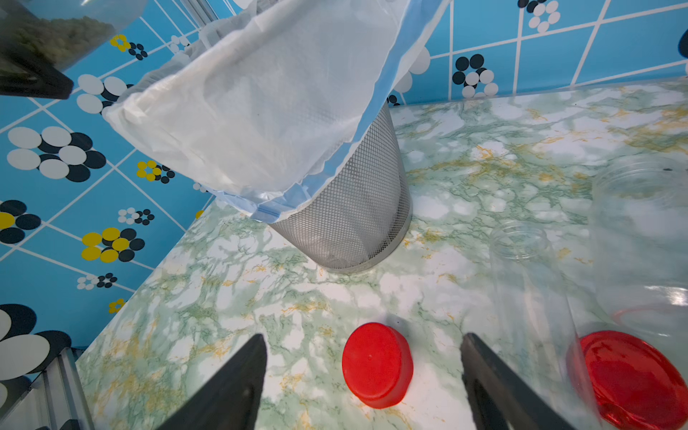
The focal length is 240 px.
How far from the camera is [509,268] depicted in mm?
271

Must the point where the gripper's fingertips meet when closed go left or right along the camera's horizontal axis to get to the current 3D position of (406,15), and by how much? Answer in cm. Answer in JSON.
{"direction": "right", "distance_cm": 3.0}

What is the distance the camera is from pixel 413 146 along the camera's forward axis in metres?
0.455

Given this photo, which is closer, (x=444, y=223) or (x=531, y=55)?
(x=444, y=223)

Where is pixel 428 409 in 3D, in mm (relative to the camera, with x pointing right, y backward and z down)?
(66, -227, 175)

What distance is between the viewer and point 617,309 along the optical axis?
0.711ft

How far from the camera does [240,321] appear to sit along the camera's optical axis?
14.29 inches

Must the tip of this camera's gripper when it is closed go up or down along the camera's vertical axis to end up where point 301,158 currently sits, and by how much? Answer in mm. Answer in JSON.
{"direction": "up", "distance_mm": 86}

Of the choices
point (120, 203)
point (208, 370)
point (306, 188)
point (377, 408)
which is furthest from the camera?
point (120, 203)

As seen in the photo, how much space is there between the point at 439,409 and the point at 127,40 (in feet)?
2.665

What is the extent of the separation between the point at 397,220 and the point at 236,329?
0.926 ft

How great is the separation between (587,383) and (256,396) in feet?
0.796

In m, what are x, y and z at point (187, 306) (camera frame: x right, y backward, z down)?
(-0.303, -0.425, 0.160)

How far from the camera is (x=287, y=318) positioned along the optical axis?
1.102 feet

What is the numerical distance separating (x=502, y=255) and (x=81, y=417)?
0.642m

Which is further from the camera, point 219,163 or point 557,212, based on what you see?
point 557,212

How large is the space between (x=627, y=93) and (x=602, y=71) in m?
0.057

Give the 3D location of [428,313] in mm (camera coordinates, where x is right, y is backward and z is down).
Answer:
(82, -275, 110)

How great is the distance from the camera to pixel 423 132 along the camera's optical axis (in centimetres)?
46.9

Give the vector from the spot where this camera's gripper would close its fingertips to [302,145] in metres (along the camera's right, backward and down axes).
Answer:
(-0.040, -0.075, -0.094)

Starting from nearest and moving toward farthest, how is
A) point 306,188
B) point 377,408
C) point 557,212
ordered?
point 306,188, point 377,408, point 557,212

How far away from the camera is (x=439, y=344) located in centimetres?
25.3

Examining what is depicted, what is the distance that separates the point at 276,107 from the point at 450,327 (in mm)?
257

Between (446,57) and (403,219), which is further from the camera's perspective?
(446,57)

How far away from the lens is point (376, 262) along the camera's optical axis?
0.334 metres

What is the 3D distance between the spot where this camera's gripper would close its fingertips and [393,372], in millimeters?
162

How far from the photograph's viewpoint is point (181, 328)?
0.401 metres
